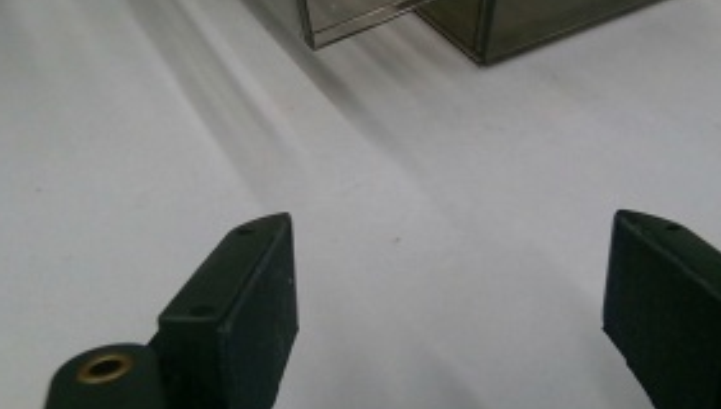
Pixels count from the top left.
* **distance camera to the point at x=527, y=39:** 21.8 centimetres
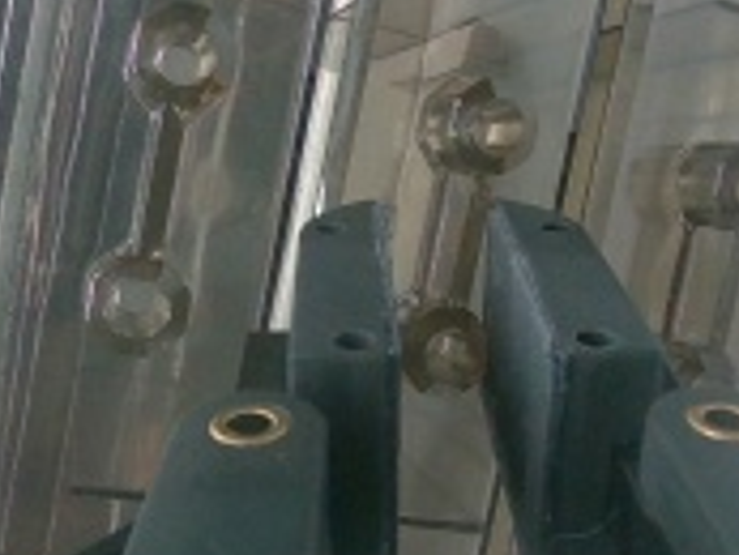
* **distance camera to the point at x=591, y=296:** 8.9 centimetres
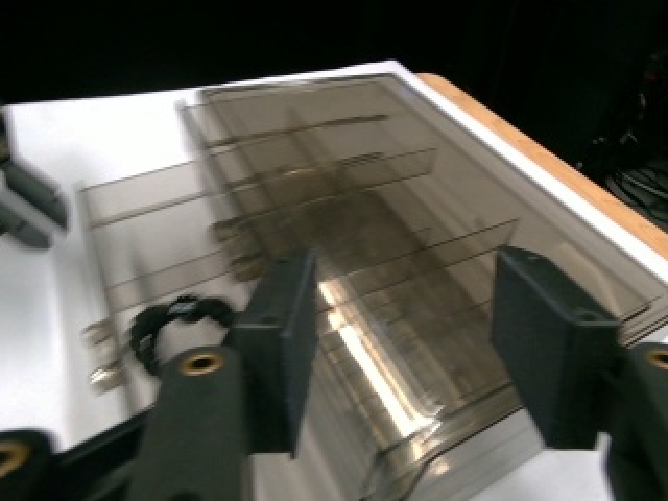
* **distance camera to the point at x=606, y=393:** 6.8 centimetres
